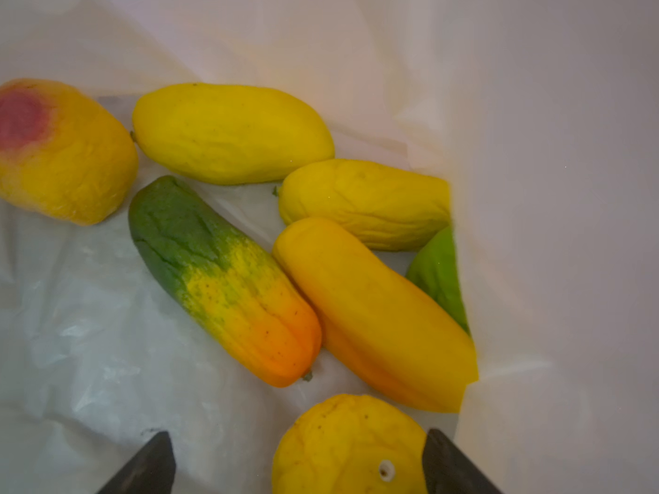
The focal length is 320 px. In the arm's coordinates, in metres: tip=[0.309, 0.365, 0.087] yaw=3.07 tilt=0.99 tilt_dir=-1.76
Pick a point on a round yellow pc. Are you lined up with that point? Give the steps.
Round yellow pc: at (350, 475)
Where the gripper would land, going straight down: (276, 450)
Offset right in the image ≈ 0.024 m
Offset up in the image ≈ -0.007 m
Image right, in the arm's axes = (cos(yaw), sin(yaw)) = (cos(3.07), sin(3.07)) = (-0.997, 0.072)
Image up, in the arm's axes = (-sin(yaw), cos(yaw)) = (-0.072, -0.997)
Move = offset right × image right + offset up × image up = 0.024 × (-0.997, 0.072) + (-0.007) × (-0.072, -0.997) = (-0.023, 0.009) m
Target = tip + move = (0.309, 0.365) + (-0.023, 0.009) = (0.286, 0.374) m
Distance to move = √((-0.023)² + 0.009²) = 0.025 m
Lined up (within 0.02 m)? 0.025 ≥ 0.02, so no
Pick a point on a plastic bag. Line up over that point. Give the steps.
Plastic bag: at (63, 334)
Where the gripper would land, going straight down: (276, 450)
Offset right in the image ≈ -0.105 m
Offset up in the image ≈ 0.049 m
Image right, in the arm's axes = (cos(yaw), sin(yaw)) = (cos(3.07), sin(3.07)) = (-0.997, 0.072)
Image up, in the arm's axes = (-sin(yaw), cos(yaw)) = (-0.072, -0.997)
Move = offset right × image right + offset up × image up = -0.105 × (-0.997, 0.072) + 0.049 × (-0.072, -0.997) = (0.101, -0.056) m
Target = tip + move = (0.309, 0.365) + (0.101, -0.056) = (0.410, 0.309) m
Distance to move = √(0.101² + (-0.056)²) = 0.115 m
Lined up before the move (within 0.02 m)? 0.115 ≥ 0.02, so no
